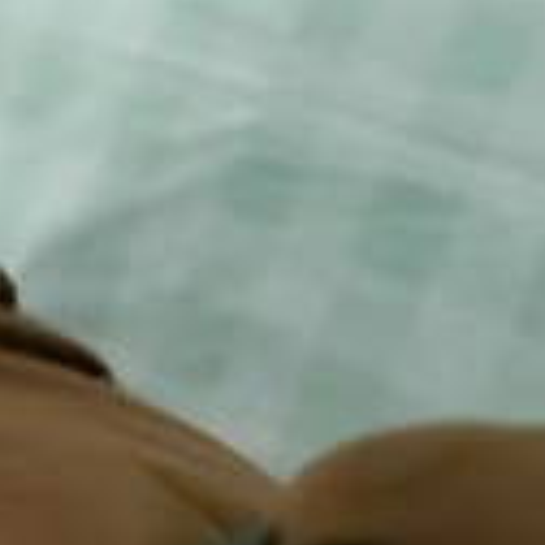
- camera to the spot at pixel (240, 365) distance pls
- 45.1 centimetres
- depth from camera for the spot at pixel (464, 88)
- 41.4 centimetres
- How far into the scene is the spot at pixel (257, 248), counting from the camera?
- 45.7 centimetres
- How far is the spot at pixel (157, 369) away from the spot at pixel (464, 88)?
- 19.2 centimetres
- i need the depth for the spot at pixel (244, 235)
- 46.2 centimetres
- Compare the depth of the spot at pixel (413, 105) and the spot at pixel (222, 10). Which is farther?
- the spot at pixel (222, 10)
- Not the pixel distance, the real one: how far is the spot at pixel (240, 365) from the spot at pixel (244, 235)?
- 6.0 centimetres
